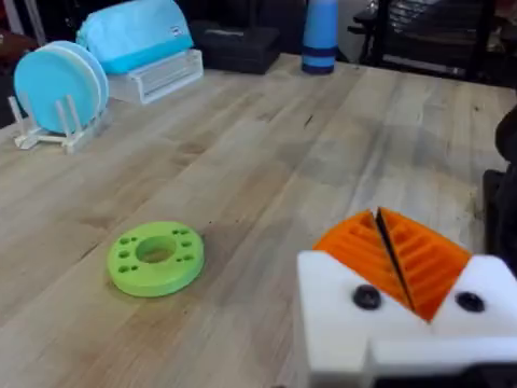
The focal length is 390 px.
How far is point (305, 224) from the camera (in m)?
0.452
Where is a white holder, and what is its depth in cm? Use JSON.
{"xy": [79, 135], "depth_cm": 57.0}
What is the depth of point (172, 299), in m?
0.359
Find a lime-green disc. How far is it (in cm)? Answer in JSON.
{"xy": [155, 259], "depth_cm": 39.4}
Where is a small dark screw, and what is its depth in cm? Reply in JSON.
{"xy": [366, 294], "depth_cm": 11.3}
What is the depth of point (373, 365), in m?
0.086
